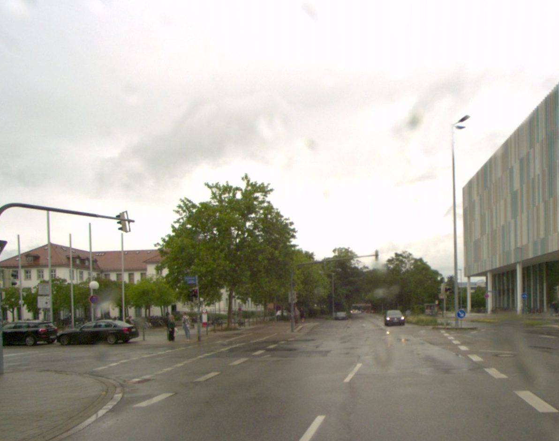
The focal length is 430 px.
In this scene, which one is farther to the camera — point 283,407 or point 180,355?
point 180,355

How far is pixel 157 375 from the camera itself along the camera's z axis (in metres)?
12.1

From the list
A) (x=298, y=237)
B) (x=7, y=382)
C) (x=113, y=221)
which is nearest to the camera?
(x=7, y=382)

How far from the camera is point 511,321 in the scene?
122ft

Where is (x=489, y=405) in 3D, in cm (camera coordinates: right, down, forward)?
(342, 293, 612)

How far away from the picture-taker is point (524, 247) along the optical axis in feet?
195

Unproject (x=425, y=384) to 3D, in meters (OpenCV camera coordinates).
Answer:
(3.14, 3.45, 8.39)

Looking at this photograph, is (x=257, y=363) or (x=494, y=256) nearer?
(x=257, y=363)

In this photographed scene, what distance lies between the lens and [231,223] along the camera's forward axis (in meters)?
32.4

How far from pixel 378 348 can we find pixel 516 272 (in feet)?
226

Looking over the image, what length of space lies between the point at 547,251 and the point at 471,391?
54.3 metres

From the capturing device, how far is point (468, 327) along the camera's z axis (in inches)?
1052

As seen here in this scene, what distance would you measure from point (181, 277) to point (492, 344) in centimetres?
2283

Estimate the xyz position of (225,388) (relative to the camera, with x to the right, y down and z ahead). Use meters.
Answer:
(-1.26, 3.87, 9.54)

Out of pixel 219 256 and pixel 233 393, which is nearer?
pixel 233 393

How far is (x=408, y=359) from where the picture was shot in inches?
496

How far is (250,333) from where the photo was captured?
31.5 metres

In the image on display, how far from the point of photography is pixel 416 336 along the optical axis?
22442 millimetres

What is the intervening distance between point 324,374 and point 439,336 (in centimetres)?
1357

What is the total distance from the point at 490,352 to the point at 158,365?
37.2 ft

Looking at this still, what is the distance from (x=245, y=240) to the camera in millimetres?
36140

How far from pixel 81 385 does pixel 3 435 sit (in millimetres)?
4965

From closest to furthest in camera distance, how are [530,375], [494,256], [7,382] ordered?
[530,375]
[7,382]
[494,256]
